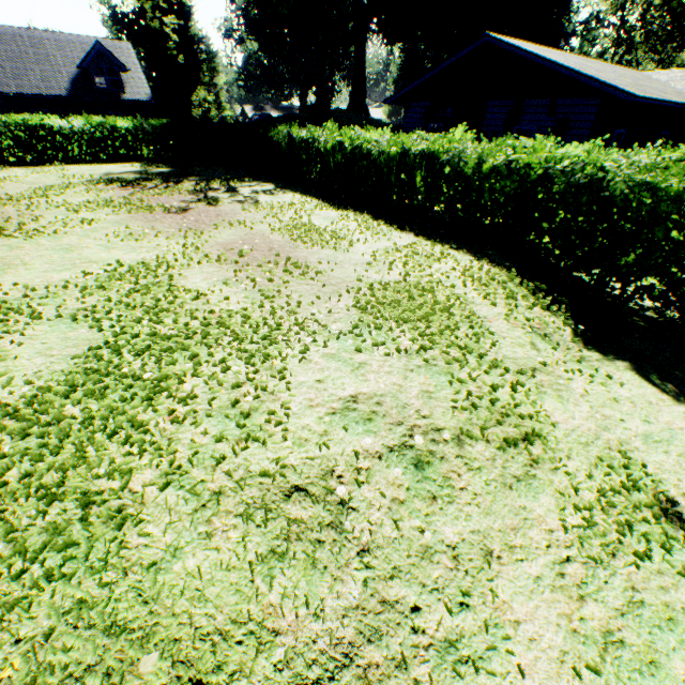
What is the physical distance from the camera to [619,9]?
148ft

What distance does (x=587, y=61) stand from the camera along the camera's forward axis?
16734 mm

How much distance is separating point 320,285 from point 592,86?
1375 centimetres

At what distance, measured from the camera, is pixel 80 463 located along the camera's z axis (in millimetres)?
2969

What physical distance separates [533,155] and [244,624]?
33.0 feet

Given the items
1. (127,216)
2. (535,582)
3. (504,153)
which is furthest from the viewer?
(127,216)

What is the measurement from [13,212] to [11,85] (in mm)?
24222

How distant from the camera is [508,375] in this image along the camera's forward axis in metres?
4.85

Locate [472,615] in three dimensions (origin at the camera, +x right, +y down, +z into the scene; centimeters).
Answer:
(108, 227, 284)

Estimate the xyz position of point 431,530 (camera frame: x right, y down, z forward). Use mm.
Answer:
(838, 1762, 3213)

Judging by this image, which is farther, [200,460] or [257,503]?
[200,460]

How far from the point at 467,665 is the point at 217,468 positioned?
252 centimetres

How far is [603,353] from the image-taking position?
20.4 ft

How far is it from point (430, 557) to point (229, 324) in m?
3.82

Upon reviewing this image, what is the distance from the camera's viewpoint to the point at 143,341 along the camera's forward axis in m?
4.63

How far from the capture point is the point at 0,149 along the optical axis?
1909cm

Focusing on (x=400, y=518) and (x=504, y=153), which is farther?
(x=504, y=153)

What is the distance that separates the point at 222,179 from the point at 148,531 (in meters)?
17.6

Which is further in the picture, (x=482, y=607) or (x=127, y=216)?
(x=127, y=216)

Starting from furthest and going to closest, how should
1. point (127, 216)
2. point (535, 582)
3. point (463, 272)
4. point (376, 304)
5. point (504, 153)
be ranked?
1. point (127, 216)
2. point (504, 153)
3. point (463, 272)
4. point (376, 304)
5. point (535, 582)

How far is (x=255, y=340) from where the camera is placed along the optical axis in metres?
4.66

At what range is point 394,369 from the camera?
447cm

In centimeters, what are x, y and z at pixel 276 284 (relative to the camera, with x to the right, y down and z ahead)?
(-123, -109, 642)
